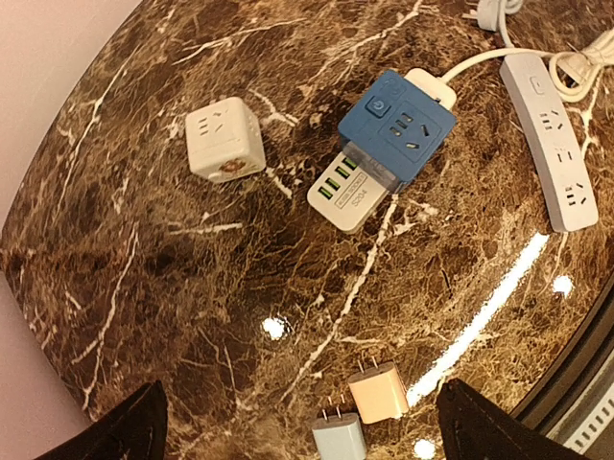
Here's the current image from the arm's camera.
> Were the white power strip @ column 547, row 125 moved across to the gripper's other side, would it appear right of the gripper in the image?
no
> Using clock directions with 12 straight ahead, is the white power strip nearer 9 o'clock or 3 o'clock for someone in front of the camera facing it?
9 o'clock
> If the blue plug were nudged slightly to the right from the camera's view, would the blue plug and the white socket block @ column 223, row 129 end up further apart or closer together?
further apart
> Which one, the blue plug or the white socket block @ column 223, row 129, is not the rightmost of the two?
the white socket block
